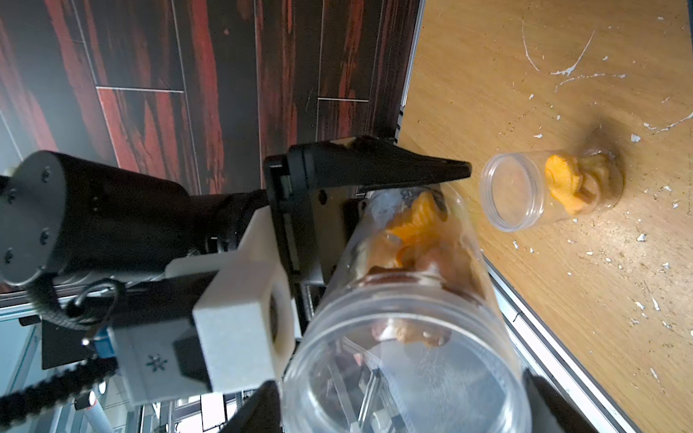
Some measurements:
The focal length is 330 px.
lens-to-spot at pixel (193,45) distance ... 55.7 cm
the spot at pixel (276,23) depth estimate ... 56.8 cm
the spot at pixel (69,4) compared to the spot at pixel (528,70), nearer ... the spot at pixel (528,70)
greater camera distance (the spot at pixel (405,93), the spot at pixel (157,218)) ... the spot at pixel (405,93)
